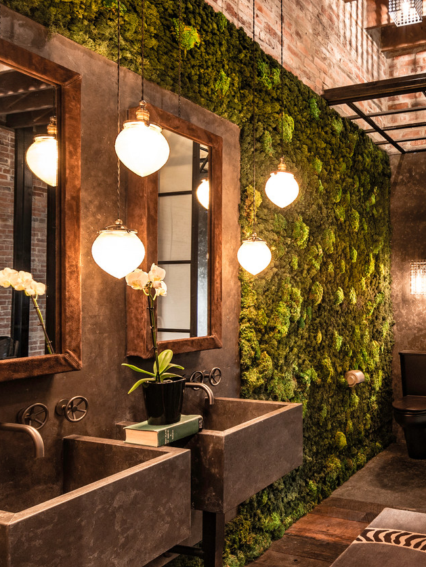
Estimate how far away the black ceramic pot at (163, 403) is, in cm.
206.6
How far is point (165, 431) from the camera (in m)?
1.99
